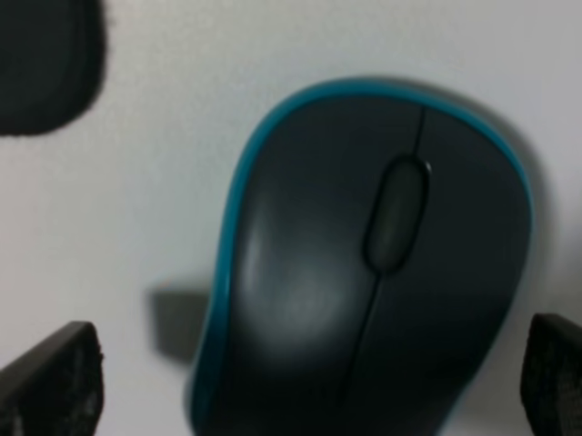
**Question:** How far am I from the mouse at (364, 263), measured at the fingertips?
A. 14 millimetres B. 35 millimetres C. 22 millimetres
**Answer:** B

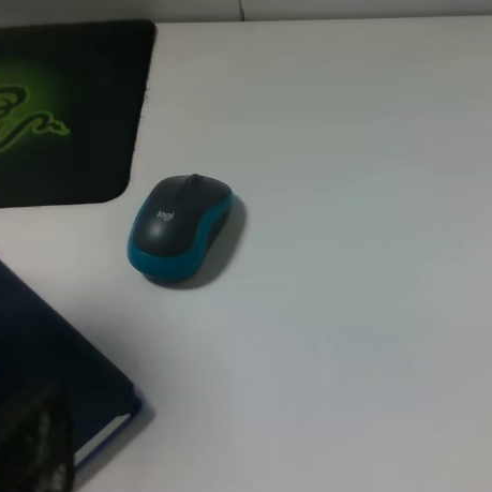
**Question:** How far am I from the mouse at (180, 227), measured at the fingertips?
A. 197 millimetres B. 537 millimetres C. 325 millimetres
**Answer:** C

